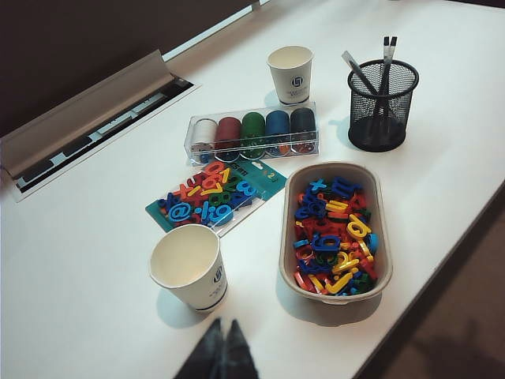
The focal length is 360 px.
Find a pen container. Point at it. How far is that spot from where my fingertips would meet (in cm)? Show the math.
Where the fingertips would meet: pixel (224, 334), depth ~ 9.5 cm
Pen container: pixel (381, 106), depth ~ 47.3 cm
Ahead = object depth - fingertip depth = 47.3 - 9.5 = 37.8 cm
Right of the fingertips ~ 17.0 cm
Down from the fingertips ~ -14.8 cm
Straight-line distance = sqrt(ahead**2 + right**2 + down**2) = sqrt(37.8**2 + 17.0**2 + (-14.8)**2) = 44.0 cm
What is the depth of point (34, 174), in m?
0.636
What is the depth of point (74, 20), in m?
0.645
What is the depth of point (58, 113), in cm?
67.5
